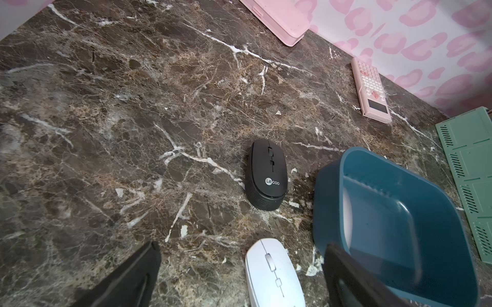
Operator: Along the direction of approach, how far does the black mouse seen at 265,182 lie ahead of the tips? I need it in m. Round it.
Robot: Around 0.12 metres forward.
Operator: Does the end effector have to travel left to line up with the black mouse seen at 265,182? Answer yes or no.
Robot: no
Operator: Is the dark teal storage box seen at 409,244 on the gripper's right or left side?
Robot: The answer is right.
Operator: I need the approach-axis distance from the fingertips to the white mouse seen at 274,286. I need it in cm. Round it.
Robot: About 4 centimetres.
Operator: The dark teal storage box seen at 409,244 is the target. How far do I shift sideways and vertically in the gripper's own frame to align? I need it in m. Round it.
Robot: You'd move 0.30 metres right and 0.18 metres down.
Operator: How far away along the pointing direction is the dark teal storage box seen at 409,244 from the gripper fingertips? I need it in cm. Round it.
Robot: Close to 14 centimetres.
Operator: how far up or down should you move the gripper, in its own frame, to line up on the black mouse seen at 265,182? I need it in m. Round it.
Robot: The TCP, moving up or down in the tool frame to center on the black mouse seen at 265,182, needs to go 0.04 metres down.
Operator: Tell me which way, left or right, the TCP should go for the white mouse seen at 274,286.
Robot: I'm going with right.
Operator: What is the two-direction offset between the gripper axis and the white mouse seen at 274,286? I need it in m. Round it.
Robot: The gripper should go 0.04 metres right and 0.12 metres down.
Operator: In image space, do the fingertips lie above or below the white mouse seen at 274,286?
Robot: In the picture, the fingertips are above the white mouse seen at 274,286.
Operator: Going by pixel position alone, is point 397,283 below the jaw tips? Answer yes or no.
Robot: Yes.
